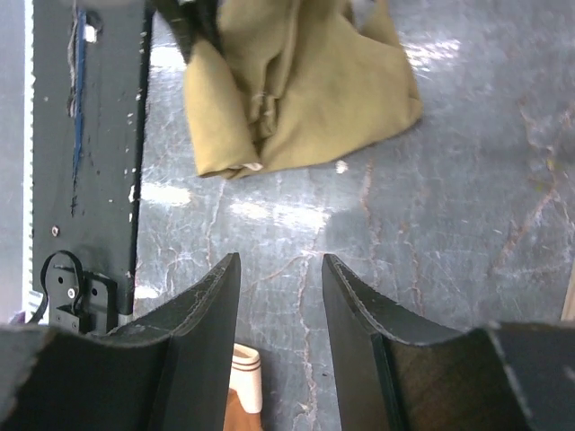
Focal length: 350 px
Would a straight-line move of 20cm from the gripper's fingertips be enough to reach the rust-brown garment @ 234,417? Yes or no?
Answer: yes
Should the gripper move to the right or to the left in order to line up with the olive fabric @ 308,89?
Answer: right
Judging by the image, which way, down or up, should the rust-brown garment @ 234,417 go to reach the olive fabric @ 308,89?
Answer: up
